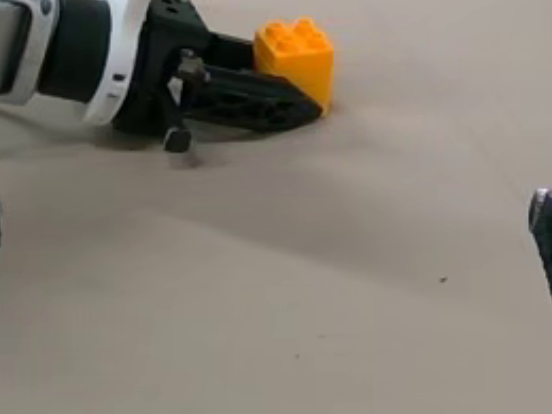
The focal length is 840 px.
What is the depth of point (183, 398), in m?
0.270
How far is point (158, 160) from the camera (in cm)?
38.5
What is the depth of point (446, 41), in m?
0.499
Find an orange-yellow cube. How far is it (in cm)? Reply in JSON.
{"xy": [289, 49], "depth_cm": 40.4}
